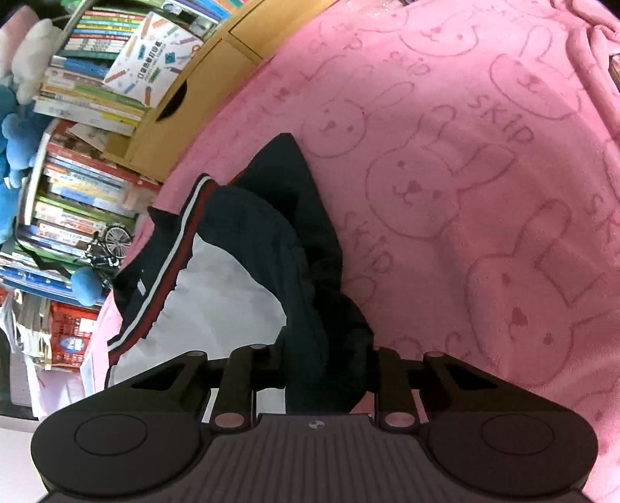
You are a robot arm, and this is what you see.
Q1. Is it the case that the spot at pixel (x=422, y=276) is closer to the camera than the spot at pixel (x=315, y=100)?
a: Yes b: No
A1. a

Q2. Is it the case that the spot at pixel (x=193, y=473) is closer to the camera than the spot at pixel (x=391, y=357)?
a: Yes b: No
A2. a

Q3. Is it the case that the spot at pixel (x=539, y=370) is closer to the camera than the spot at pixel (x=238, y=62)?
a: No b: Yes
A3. b

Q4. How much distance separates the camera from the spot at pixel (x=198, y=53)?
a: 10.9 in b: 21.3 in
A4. a

